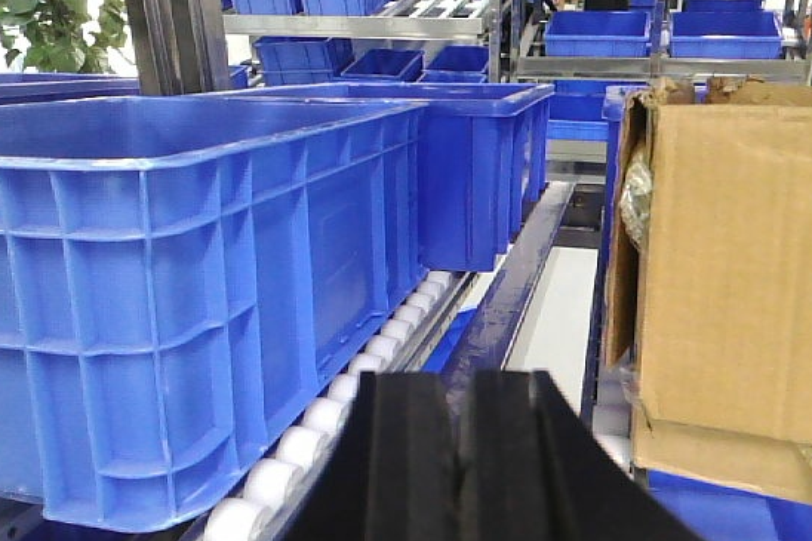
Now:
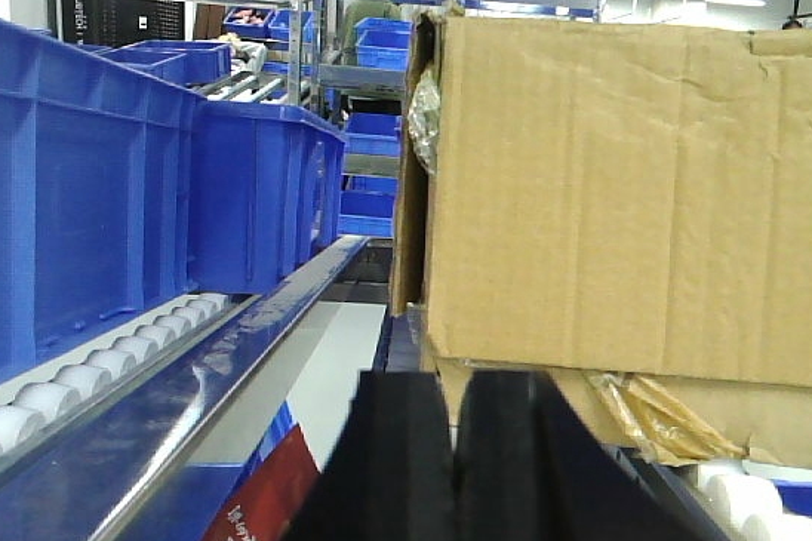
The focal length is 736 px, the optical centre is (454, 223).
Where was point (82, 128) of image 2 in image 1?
[336, 184]
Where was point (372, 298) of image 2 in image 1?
[581, 242]
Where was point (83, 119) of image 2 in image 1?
[337, 177]
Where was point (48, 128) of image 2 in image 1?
[313, 193]
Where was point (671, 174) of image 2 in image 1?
out of view
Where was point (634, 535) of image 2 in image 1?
on the gripper
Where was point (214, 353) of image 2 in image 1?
[453, 387]
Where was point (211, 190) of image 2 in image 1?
[433, 182]
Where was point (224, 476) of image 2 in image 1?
hidden
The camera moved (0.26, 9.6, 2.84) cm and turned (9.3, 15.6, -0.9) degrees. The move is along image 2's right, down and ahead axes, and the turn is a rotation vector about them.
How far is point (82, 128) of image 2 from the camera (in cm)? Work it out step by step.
Same point in image 1: (336, 184)
Lens distortion: small
With the camera's turn undone = (336, 184) rotated by (-9.3, -15.6, 0.9) degrees = (114, 303)
Disparity in y = 303 - 128 = 175 px
Pixels from centre = 303 - 223 = 80 px
Depth = (focal length · move down - pixels from centre · move ahead) / disparity = (736 · 9.6 - 80 · 2.84) / 175 = (7065.6 - 227.2) / 175 = 6838.4 / 175 = 39.1 cm
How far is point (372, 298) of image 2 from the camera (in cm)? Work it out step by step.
Same point in image 1: (581, 242)
Lens distortion: small
With the camera's turn undone = (581, 242) rotated by (-9.3, -15.6, 0.9) degrees = (378, 364)
Disparity in y = 364 - 298 = 66 px
Pixels from centre = 364 - 223 = 141 px
Depth = (focal length · move down - pixels from centre · move ahead) / disparity = (736 · 9.6 - 141 · 2.84) / 66 = (7065.6 - 400.44) / 66 = 6665.16 / 66 = 101.0 cm
